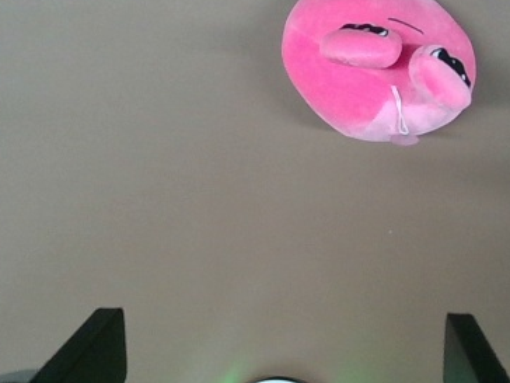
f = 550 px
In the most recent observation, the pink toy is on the right.
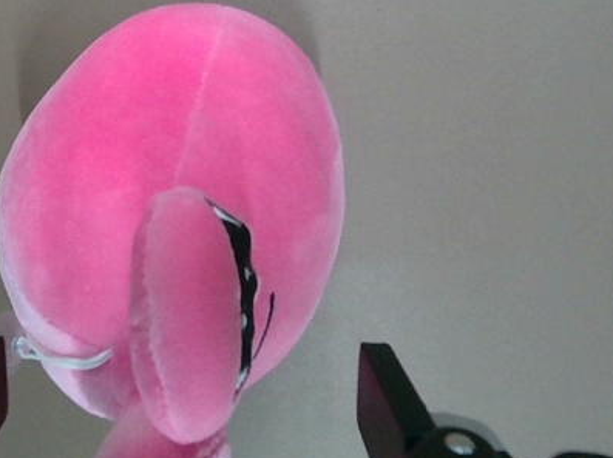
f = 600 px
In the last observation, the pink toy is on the left.
